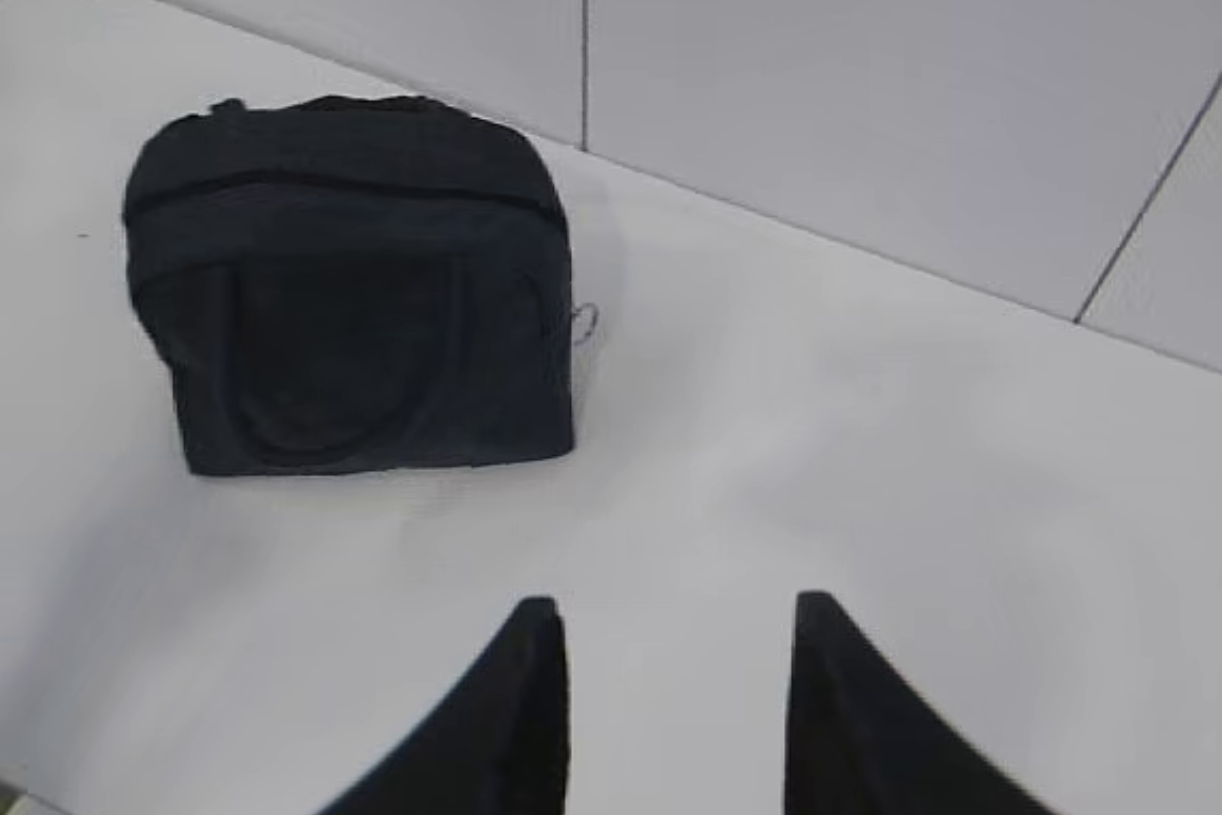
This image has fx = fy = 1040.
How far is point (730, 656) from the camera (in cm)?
61.8
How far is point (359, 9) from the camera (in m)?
0.864
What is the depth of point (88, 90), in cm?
87.5
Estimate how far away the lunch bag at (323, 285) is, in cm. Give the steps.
True size ≈ 22.7 cm
Endpoints: (132, 294), (571, 275)
Size in the image = √((571 − 132)² + (294 − 275)²) = 439 px
Distance from the camera = focal length × true size / size in the image = 1040 × 22.7 / 439 = 53.8 cm
